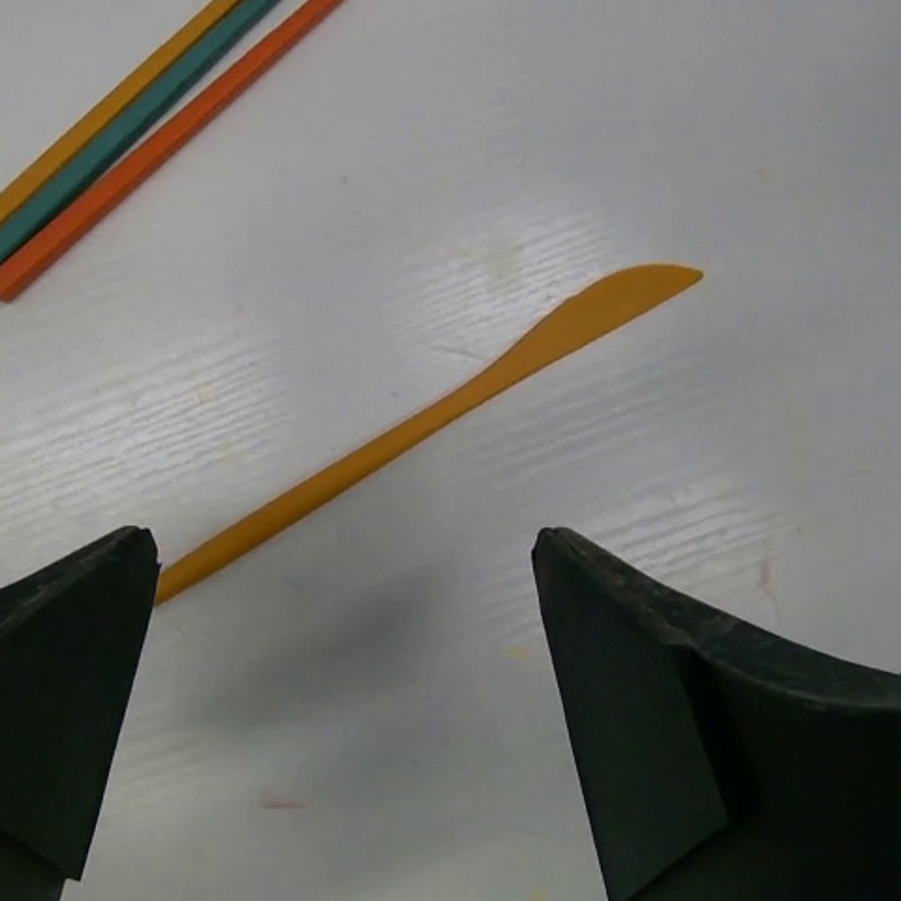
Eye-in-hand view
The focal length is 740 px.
I need to center on the orange plastic knife at [442, 404]. Shift left or right?
Answer: right
how far till the fingertips are even with the orange plastic knife at [442, 404]
Answer: ~0.056 metres
